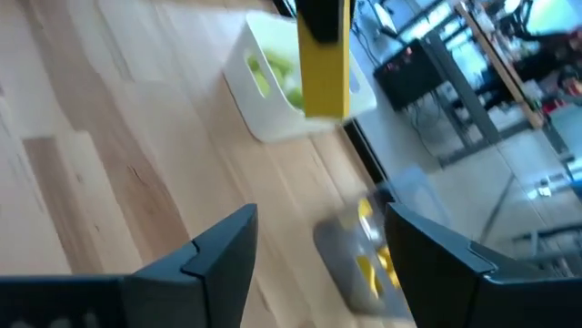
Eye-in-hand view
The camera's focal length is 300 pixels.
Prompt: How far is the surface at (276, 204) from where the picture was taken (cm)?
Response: 35.1 centimeters.

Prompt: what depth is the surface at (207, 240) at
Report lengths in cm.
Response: 7.4 centimeters.

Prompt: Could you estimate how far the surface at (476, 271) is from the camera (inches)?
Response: 2.4 inches.

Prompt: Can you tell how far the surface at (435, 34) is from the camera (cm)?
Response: 262.1 centimeters.

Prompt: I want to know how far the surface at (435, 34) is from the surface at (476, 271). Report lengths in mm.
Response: 3072 millimeters.

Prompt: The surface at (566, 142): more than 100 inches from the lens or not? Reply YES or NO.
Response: YES.

